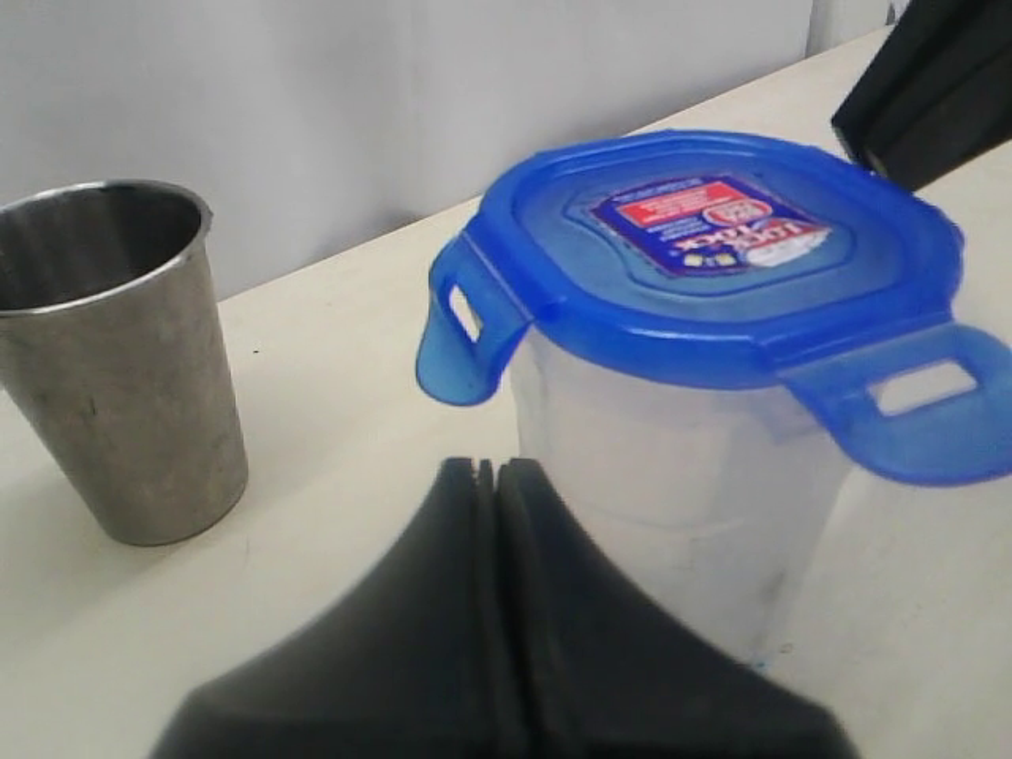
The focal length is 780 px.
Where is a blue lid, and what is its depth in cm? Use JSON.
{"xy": [698, 260], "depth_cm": 13.7}
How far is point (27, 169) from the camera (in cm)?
35.9
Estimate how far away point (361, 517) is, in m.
0.316
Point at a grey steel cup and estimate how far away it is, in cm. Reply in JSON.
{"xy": [114, 367], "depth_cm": 25.0}
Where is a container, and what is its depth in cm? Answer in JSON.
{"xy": [704, 301], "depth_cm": 12.6}
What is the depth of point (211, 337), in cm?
28.0
